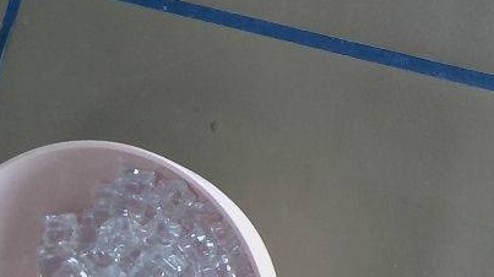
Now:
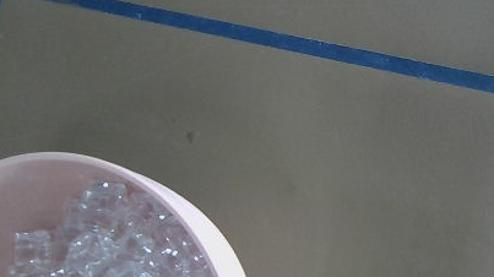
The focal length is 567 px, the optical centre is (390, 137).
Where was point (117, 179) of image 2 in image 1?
[148, 166]
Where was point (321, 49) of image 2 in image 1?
[343, 47]
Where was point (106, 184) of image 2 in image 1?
[136, 171]
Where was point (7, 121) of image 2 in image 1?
[32, 106]
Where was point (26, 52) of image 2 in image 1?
[51, 38]
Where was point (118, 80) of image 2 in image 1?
[143, 69]
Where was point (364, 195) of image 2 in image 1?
[381, 187]
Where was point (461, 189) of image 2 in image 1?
[473, 184]
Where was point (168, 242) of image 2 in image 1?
[196, 227]
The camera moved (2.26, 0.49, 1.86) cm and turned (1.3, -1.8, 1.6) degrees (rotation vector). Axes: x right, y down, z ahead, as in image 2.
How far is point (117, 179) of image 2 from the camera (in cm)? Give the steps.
Same point in image 1: (148, 166)
Lens distortion: small
With the camera's turn undone = (148, 166) rotated by (-1.3, 1.8, -1.6) degrees = (169, 185)
Shift in x = 169 − 117 = 52 px
Pixels from centre = 169 − 390 = -221 px
Depth = (focal length × move right − pixels from centre × move ahead) / shift = (567 × 2.26 − (-221) × 1.86) / 52 = (1281.42 − (-411.06)) / 52 = 1692.48 / 52 = 32.5 cm
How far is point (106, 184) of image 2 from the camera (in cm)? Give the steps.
Same point in image 1: (136, 171)
Lens distortion: small
With the camera's turn undone = (136, 171) rotated by (-1.3, 1.8, -1.6) degrees = (158, 190)
Shift in x = 158 − 106 = 52 px
Pixels from centre = 158 − 390 = -232 px
Depth = (focal length × move right − pixels from centre × move ahead) / shift = (567 × 2.26 − (-232) × 1.86) / 52 = (1281.42 − (-431.52)) / 52 = 1712.94 / 52 = 32.9 cm
